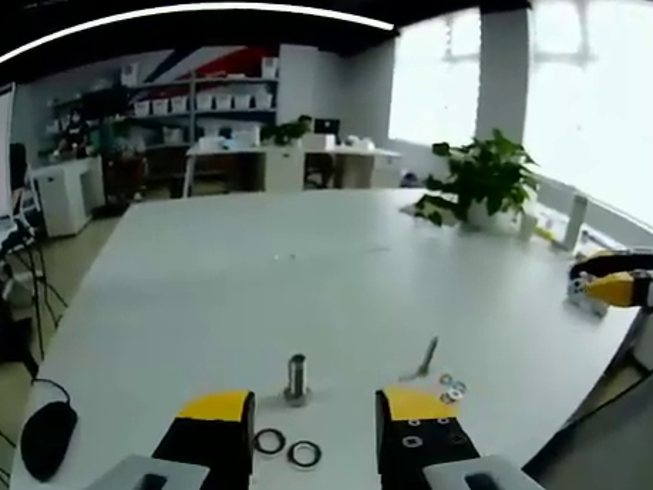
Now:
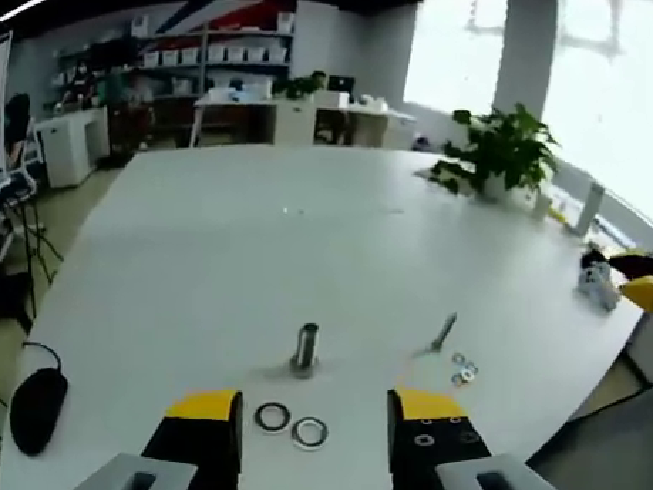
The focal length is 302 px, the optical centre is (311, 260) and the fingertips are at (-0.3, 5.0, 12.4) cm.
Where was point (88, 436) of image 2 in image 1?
[99, 463]
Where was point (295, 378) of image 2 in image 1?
[289, 406]
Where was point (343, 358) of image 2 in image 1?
[334, 387]
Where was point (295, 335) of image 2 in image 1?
[285, 366]
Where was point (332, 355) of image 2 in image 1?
[324, 386]
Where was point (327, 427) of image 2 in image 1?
[320, 449]
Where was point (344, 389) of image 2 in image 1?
[336, 415]
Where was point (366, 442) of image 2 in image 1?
[357, 461]
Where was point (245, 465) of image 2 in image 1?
[255, 469]
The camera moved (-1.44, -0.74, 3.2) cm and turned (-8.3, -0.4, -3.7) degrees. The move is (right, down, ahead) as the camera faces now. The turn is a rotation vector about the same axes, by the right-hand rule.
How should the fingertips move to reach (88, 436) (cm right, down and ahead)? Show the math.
Match in image 1: (99, 463)
Lens distortion: too large to triangulate
Depth ≈ 19.7 cm
Right of the camera ≈ -21.9 cm
Down from the camera ≈ 17.3 cm
From the fingertips = (right, down, depth) − fingertips = (-21.9, 17.3, 19.7) − (-0.3, 5.0, 12.4) = (-21.6, 12.3, 7.3) cm
Between the fingers? no
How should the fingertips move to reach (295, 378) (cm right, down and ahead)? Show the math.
Match in image 1: (289, 406)
Lens distortion: too large to triangulate
Depth ≈ 30.3 cm
Right of the camera ≈ -1.7 cm
Down from the camera ≈ 12.5 cm
From the fingertips = (right, down, depth) − fingertips = (-1.7, 12.5, 30.3) − (-0.3, 5.0, 12.4) = (-1.4, 7.5, 17.9) cm
Between the fingers? no
